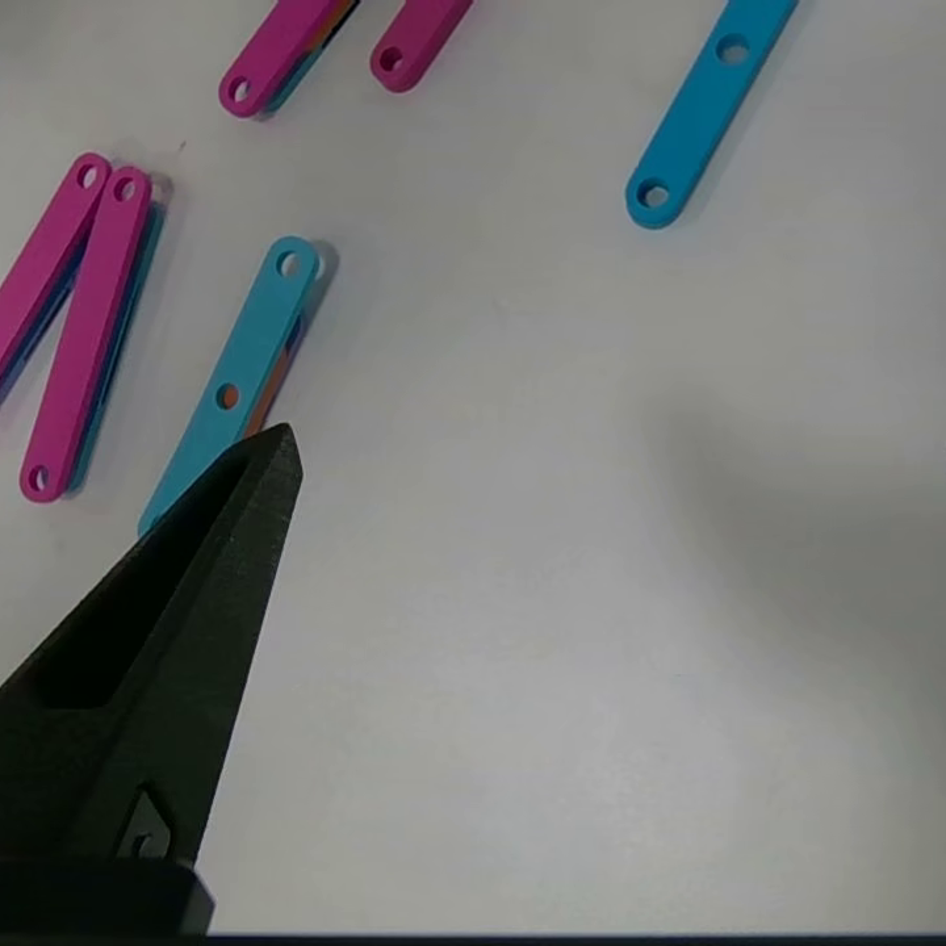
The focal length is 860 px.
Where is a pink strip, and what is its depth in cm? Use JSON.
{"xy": [118, 221], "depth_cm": 31.5}
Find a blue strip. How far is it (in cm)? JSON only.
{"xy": [703, 109], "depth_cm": 26.1}
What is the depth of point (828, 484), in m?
0.243
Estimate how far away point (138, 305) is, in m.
0.324
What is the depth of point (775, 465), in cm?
24.8
